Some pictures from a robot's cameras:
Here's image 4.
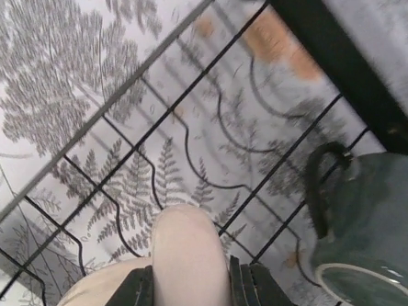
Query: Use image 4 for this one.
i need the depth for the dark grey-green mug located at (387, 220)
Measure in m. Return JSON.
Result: {"result_m": 0.253}
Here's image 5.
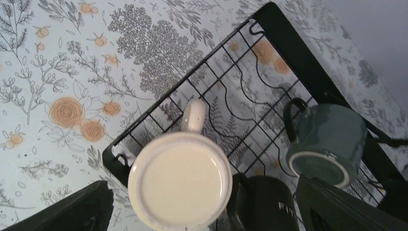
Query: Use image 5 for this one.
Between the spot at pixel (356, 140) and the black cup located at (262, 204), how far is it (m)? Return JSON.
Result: {"result_m": 0.144}
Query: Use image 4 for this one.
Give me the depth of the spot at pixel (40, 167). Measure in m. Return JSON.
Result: {"result_m": 0.269}
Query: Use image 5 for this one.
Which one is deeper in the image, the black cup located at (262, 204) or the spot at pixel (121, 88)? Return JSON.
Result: {"result": "spot at pixel (121, 88)"}
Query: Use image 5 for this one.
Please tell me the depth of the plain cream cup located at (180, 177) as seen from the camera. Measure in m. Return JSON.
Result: {"result_m": 0.199}
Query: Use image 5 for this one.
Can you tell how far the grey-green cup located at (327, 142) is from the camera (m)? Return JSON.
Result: {"result_m": 0.251}
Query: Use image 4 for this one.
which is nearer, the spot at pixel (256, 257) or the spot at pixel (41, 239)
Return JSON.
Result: {"result": "spot at pixel (41, 239)"}
